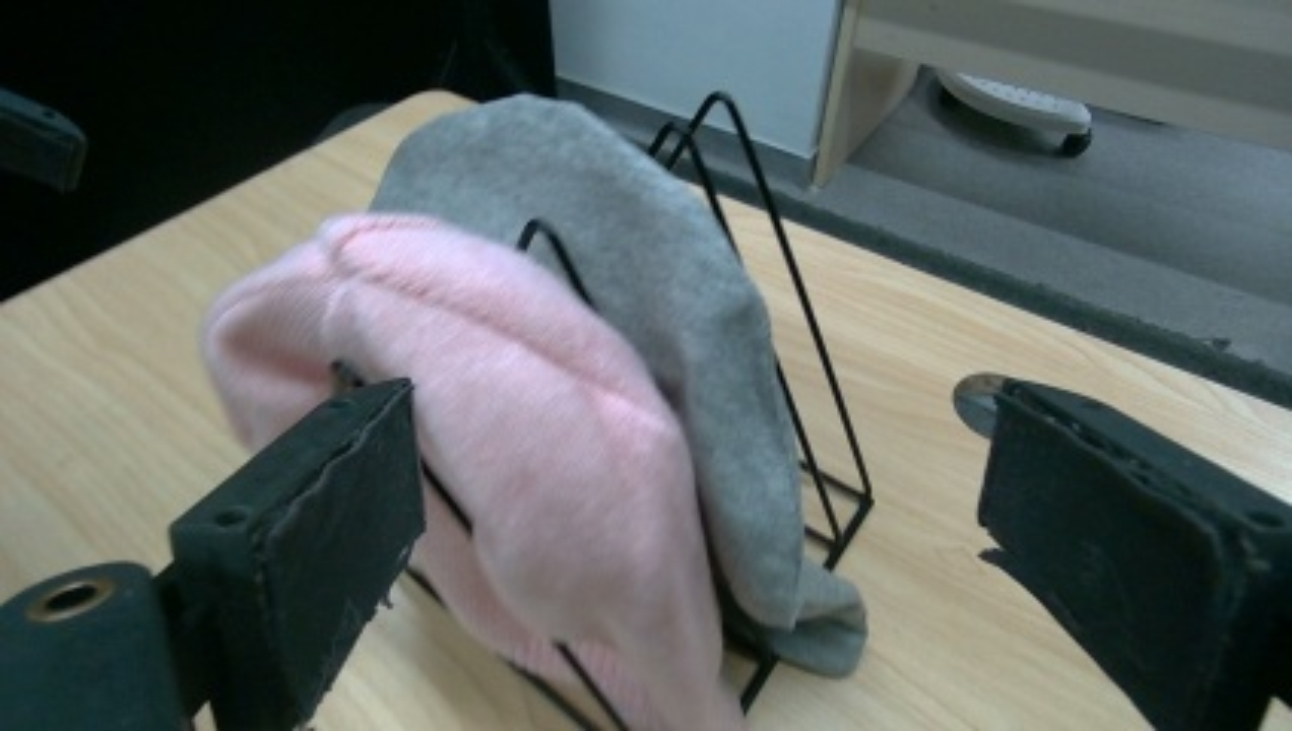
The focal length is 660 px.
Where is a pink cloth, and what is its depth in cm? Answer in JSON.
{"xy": [397, 296], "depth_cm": 14.2}
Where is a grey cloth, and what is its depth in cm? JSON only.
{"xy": [513, 159], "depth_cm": 19.2}
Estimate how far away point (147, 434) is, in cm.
35.6
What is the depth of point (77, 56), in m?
1.146
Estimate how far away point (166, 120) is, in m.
1.301
